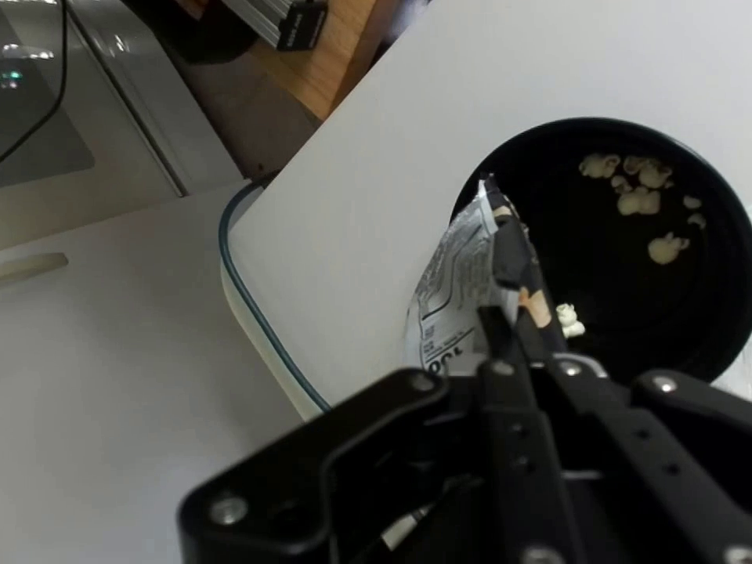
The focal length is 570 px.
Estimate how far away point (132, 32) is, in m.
1.544
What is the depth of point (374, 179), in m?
0.462
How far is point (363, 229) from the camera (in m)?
0.488
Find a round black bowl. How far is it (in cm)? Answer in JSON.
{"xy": [669, 314], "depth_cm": 37.1}
